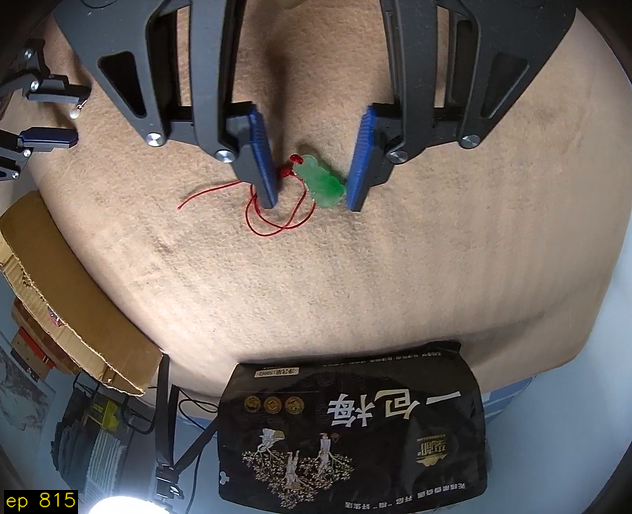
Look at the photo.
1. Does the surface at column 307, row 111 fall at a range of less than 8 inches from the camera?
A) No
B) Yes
B
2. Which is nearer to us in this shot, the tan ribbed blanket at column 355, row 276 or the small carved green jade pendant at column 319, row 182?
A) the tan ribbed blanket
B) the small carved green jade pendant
B
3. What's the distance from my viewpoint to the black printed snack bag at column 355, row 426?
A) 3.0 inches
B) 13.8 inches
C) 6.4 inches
C
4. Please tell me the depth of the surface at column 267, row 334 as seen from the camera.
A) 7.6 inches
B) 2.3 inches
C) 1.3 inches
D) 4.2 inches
A
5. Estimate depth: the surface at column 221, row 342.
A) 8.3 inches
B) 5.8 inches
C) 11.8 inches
A
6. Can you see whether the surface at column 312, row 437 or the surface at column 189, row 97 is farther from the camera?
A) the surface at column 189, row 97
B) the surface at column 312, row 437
B
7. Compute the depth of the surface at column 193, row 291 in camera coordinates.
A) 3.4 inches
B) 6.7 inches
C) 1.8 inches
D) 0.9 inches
B
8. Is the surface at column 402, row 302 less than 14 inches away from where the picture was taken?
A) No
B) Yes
B
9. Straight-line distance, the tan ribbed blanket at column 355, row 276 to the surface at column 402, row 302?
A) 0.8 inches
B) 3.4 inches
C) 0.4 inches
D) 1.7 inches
D
